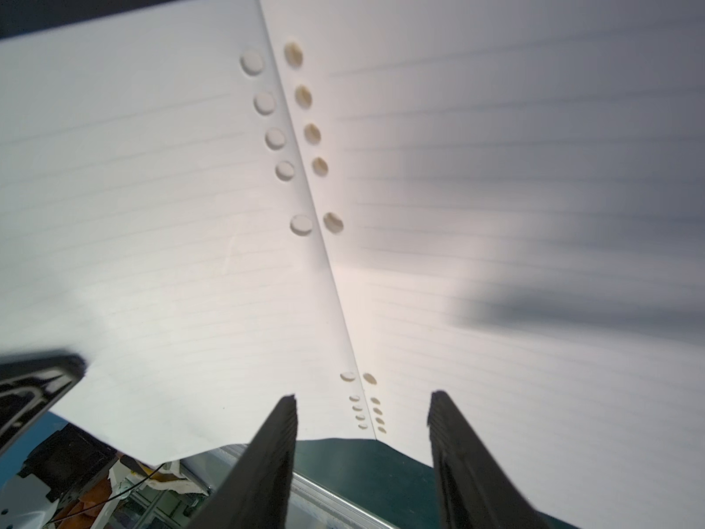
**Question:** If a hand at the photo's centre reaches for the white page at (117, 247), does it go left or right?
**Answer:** left

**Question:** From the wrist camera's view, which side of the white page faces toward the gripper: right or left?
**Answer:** right

